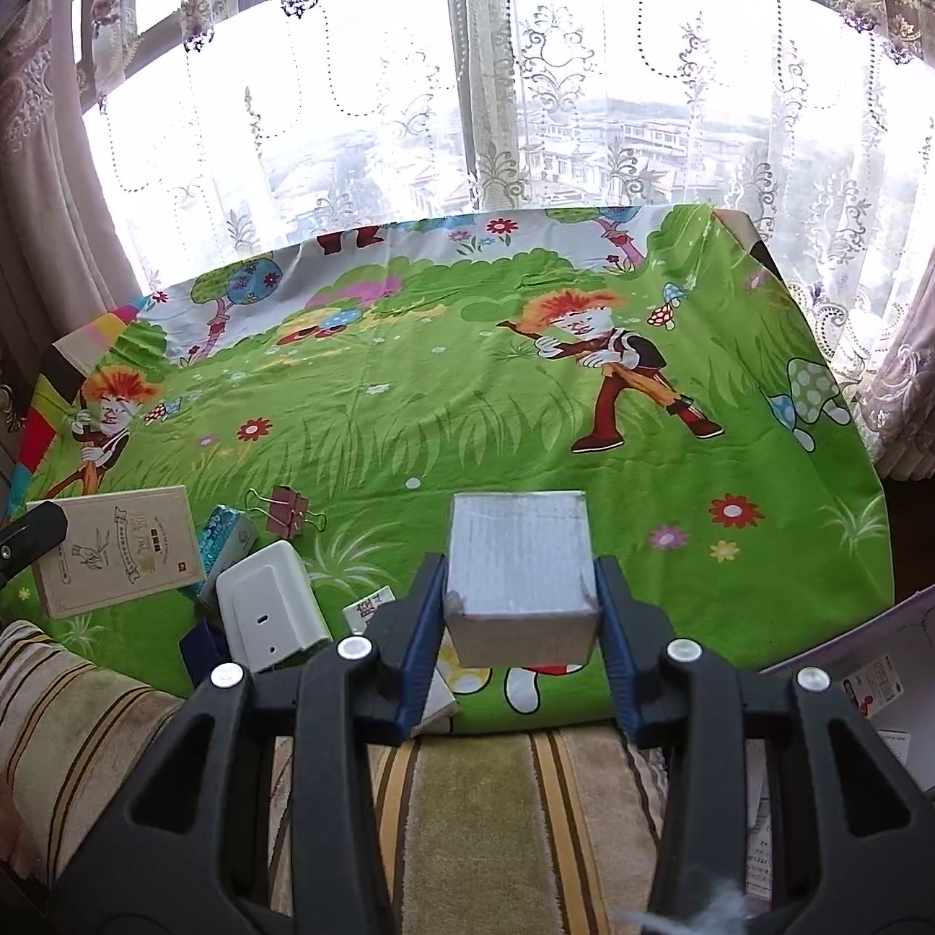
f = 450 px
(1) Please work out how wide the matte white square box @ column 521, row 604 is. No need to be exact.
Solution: 4 centimetres
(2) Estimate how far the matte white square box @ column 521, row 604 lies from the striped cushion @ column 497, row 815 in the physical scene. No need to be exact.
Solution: 10 centimetres
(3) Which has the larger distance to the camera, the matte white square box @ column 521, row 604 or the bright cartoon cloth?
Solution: The bright cartoon cloth
